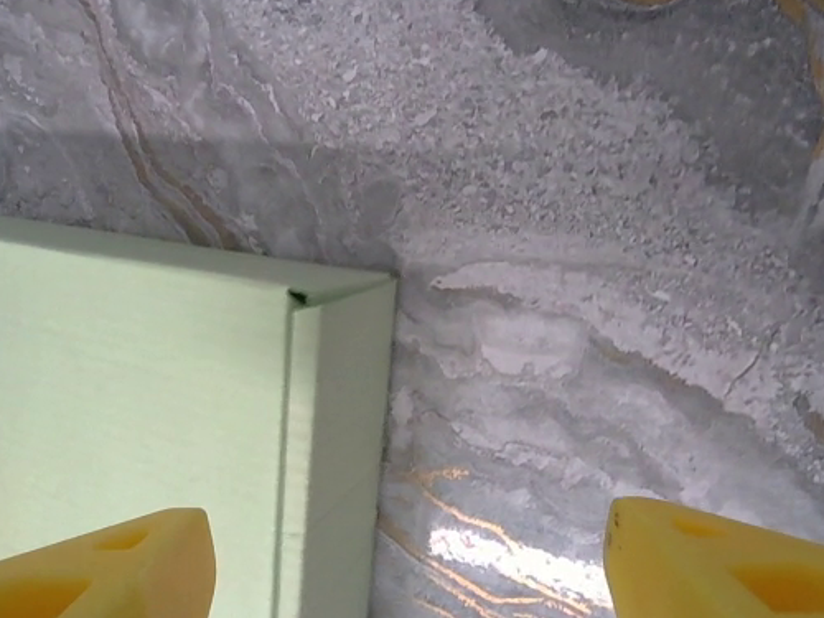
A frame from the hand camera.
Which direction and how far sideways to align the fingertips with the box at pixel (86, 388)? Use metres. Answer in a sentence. Centering the tool tip on the box at pixel (86, 388) calls for a sideways translation of 0.076 m to the left.
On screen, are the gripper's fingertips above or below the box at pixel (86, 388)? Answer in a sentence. In the shot, the gripper's fingertips are below the box at pixel (86, 388).
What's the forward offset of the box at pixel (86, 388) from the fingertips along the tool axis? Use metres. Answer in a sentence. The forward offset of the box at pixel (86, 388) from the gripper's fingertips along the approach axis is 0.059 m.
